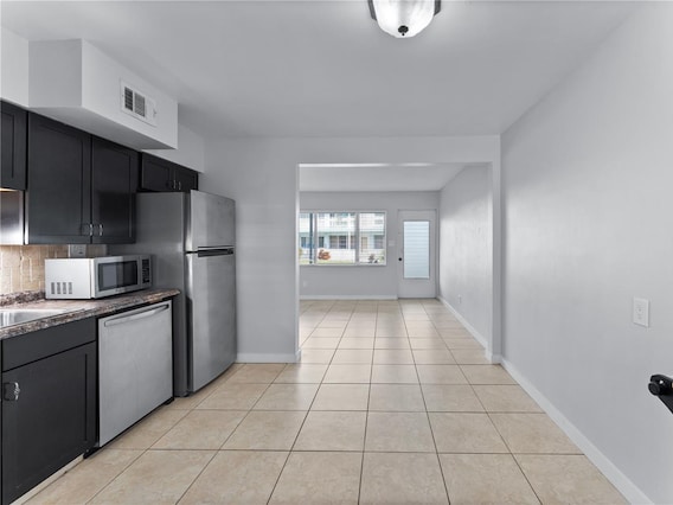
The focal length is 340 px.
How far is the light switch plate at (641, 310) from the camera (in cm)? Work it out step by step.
Endpoints: (641, 298), (641, 326)
Real size ≈ 14.4 cm
Apparent size = 326 - 298 = 28 px
Depth = focal length × real size / apparent size = 340 × 14.4 / 28 = 174.9 cm
